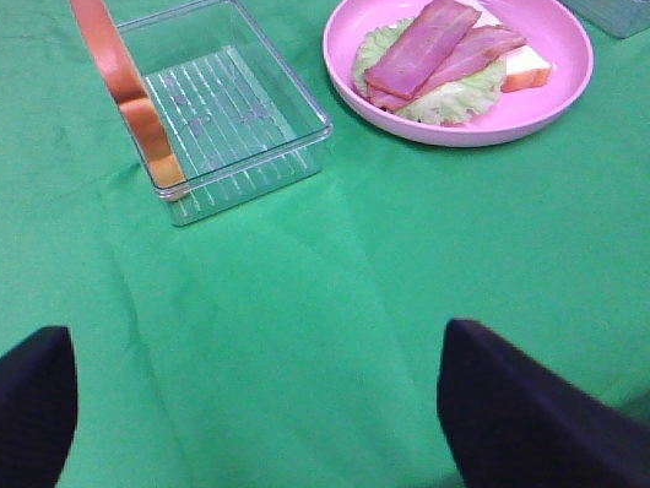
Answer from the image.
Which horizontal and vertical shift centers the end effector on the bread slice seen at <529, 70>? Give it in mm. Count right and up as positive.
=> +222, +2
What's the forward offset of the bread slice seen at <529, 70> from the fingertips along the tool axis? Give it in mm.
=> 384
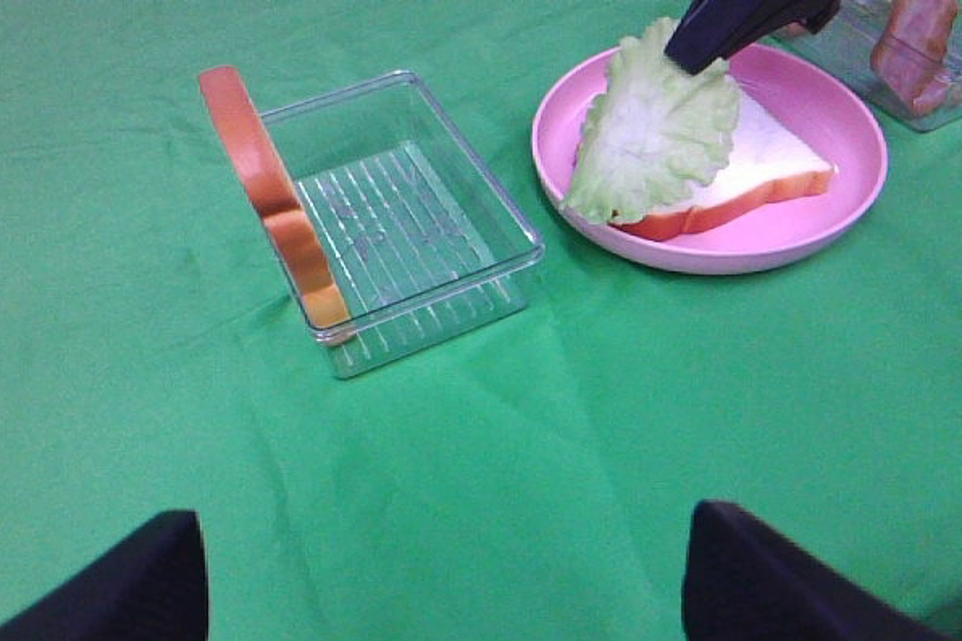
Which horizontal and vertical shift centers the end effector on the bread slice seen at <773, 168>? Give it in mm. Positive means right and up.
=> +205, +4
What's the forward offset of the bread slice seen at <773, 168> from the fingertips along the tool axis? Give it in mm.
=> 385
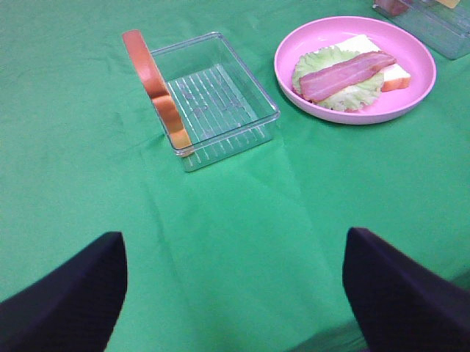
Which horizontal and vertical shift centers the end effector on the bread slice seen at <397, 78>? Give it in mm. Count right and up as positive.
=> +222, +2
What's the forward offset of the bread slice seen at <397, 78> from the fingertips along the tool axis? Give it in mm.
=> 384
